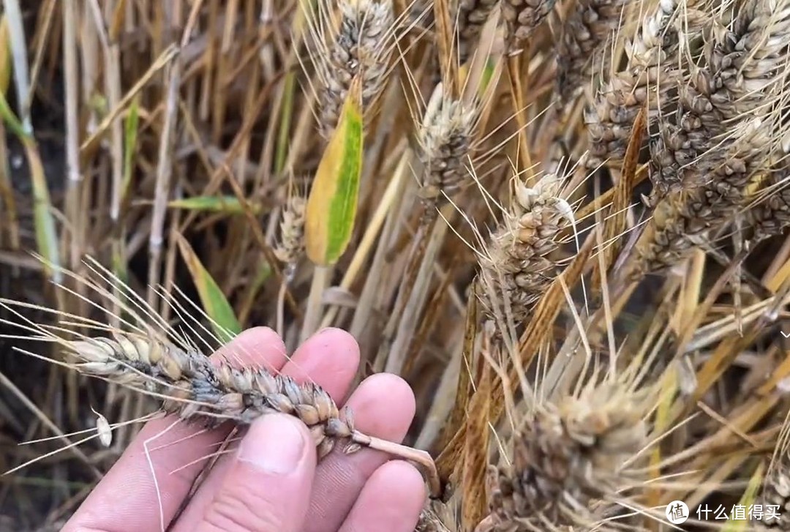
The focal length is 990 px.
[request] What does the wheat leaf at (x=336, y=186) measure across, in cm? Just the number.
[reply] 1.5
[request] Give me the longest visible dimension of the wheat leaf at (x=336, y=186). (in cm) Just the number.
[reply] 6.2
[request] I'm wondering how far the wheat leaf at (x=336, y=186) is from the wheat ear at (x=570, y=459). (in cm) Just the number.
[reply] 13.1
